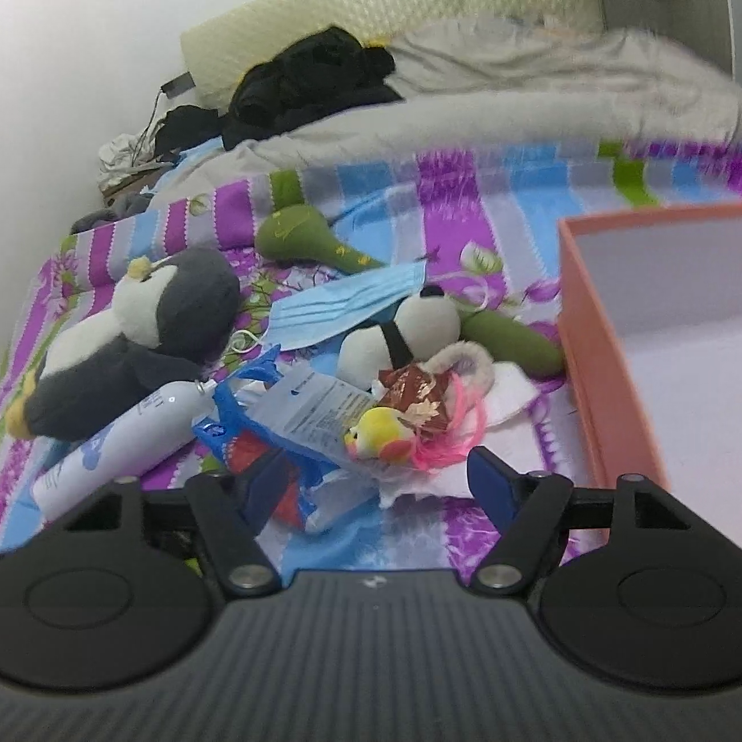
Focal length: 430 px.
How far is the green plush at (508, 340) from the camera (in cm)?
35.2
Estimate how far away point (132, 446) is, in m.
0.347
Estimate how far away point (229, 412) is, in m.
0.309
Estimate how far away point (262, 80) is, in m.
0.875
